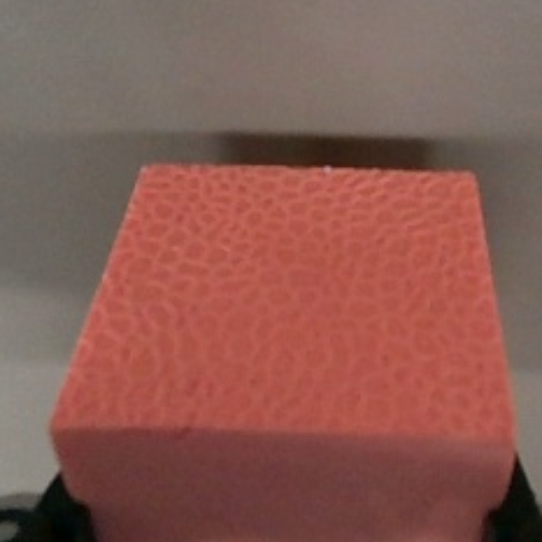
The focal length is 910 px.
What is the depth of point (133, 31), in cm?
15.8
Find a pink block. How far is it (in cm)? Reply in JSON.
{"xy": [287, 429], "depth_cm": 11.0}
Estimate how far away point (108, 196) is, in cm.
18.3
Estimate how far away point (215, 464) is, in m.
0.113
